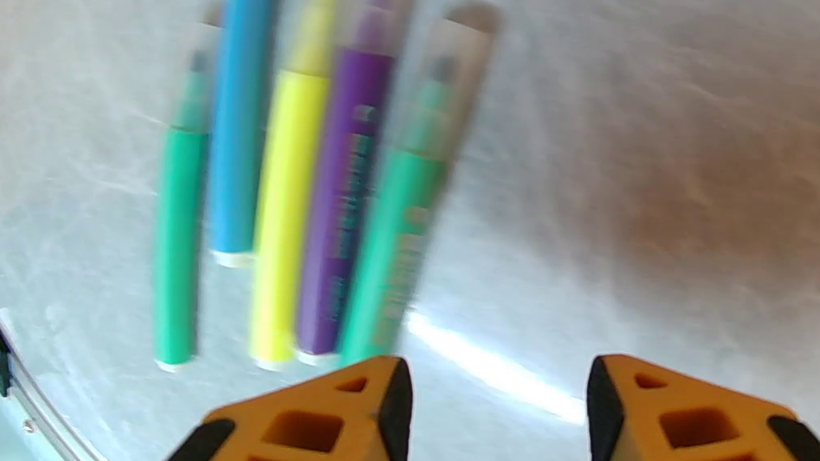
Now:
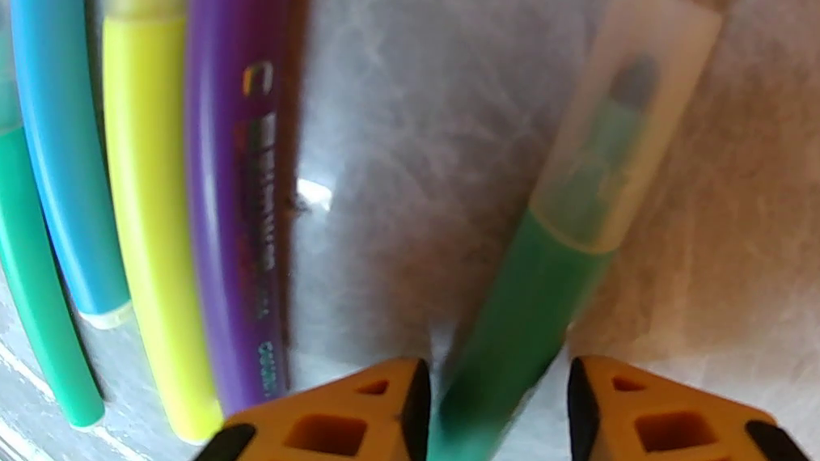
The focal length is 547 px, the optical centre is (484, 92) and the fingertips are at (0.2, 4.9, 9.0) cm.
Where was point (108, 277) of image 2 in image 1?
[242, 230]
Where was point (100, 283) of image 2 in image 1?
[235, 233]
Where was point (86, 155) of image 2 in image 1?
[246, 154]
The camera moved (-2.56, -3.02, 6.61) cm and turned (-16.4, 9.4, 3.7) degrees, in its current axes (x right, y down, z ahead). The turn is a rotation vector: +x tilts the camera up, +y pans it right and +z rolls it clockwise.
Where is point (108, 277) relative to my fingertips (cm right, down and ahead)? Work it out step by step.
In image 1: (242, 230)
Lens distortion: too large to triangulate
Depth ≈ 8.1 cm
Right of the camera ≈ -7.3 cm
Down from the camera ≈ 3.6 cm
From the fingertips = (right, down, depth) − fingertips = (-7.3, 3.6, 8.1) − (0.2, 4.9, 9.0) = (-7.5, -1.3, -0.9) cm
If I closed now, would that point be between the fingertips? no
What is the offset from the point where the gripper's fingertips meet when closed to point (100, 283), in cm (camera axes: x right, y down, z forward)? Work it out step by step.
In image 1: (235, 233)
Lens distortion: too large to triangulate
Depth ≈ 8.0 cm
Right of the camera ≈ -7.5 cm
Down from the camera ≈ 3.7 cm
From the fingertips = (right, down, depth) − fingertips = (-7.5, 3.7, 8.0) − (0.2, 4.9, 9.0) = (-7.7, -1.2, -1.0) cm
If I closed now, would that point be between the fingertips? no
